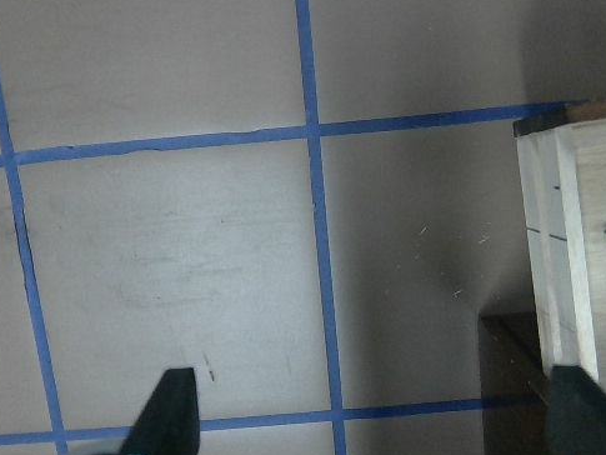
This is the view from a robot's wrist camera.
please estimate depth for pixel <253, 448>
(in cm) Just the number. Answer: 48.4
What's the camera depth reading for pixel <161, 170> (cm)? Just the number. Answer: 46.1
Quick one: depth of pixel <24, 144> (cm)? Just the number. Answer: 46.4
the camera and pixel <432, 116> more than 60 centimetres apart? Write 1 for yes and 0 for no. Answer: 0
Looking at this photo, what's the depth of pixel <519, 264> (cm)? Just the number. Answer: 45.3
If I'm looking through this camera, how far away is pixel <214, 176> (cm)? Just the number. Answer: 45.9
